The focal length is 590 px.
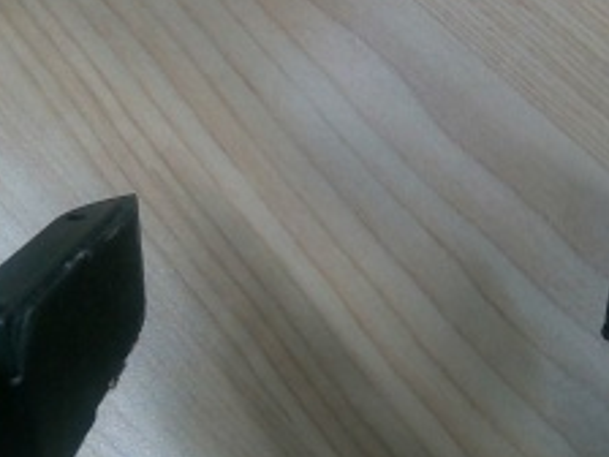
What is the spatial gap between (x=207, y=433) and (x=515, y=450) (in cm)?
6.0

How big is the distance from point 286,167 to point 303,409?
0.051 metres

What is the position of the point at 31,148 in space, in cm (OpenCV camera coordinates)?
(-6.2, -1.8, 13.5)

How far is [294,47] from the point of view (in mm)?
138

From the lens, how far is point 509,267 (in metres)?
0.122

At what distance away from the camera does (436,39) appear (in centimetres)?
13.6

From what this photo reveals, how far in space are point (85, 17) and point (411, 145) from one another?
8.5 cm

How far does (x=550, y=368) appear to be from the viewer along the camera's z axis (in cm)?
11.7

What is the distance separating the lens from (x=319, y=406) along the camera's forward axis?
0.118 m

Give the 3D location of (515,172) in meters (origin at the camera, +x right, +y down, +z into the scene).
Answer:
(0.046, -0.012, 0.127)

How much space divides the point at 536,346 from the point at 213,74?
0.092 meters

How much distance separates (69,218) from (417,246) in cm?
6.9

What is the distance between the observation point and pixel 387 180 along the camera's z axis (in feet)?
0.421

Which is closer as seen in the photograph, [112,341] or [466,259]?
[112,341]

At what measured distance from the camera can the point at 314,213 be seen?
127 mm

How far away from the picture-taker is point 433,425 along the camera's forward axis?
116 millimetres

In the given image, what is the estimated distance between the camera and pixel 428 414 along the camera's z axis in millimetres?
116

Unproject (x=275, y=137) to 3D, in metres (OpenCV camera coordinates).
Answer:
(-0.006, -0.021, 0.132)

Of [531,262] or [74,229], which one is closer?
[74,229]

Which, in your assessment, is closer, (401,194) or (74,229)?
(74,229)
